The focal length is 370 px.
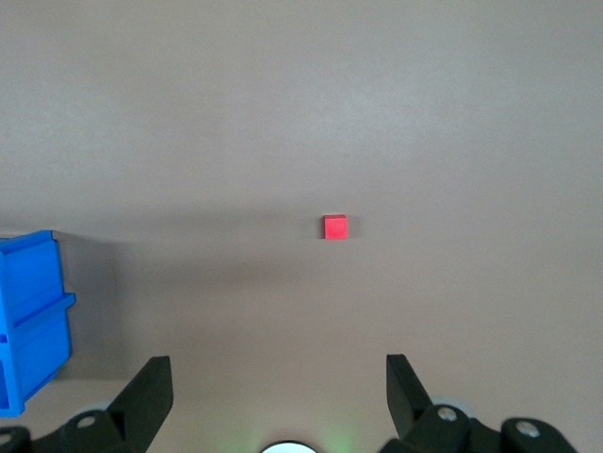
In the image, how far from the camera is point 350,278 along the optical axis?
2.093 ft

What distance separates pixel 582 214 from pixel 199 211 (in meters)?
0.65

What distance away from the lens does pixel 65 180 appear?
60.9 centimetres

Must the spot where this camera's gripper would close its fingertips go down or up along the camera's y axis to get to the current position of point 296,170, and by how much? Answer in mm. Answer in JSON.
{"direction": "up", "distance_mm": 155}

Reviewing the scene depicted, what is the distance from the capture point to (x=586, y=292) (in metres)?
0.64

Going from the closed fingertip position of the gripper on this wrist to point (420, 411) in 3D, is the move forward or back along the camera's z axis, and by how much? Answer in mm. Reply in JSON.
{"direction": "back", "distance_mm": 51}

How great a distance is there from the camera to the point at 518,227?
0.62 m

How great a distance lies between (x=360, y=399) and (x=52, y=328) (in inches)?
21.96

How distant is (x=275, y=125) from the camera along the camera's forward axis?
58.9cm

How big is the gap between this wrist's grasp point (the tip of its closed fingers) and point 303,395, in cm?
57.9

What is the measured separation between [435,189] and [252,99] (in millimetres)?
334

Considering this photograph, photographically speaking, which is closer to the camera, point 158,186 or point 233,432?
point 158,186

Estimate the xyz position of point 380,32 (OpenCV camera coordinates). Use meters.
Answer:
(0.119, -0.302, 0.560)

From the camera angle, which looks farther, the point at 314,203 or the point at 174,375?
the point at 174,375

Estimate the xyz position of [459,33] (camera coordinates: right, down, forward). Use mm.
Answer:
(241, -300, 558)

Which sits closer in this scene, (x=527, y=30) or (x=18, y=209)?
(x=527, y=30)

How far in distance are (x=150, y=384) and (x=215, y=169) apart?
1.666 ft

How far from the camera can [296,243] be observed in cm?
62.7

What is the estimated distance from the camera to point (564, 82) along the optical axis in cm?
57.0

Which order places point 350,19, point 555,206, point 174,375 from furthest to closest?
point 174,375, point 555,206, point 350,19

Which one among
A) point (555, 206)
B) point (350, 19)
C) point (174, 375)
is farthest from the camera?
point (174, 375)

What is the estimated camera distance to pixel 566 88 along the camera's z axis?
57.2 centimetres

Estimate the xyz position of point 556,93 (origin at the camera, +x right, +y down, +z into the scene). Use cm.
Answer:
(40.2, -21.3, 57.4)

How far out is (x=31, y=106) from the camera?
58.6 cm

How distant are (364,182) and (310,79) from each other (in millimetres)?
185

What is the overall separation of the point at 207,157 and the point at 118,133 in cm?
15.1

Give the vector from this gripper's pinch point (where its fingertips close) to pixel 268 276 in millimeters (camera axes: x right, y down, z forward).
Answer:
(-49, 24, 474)
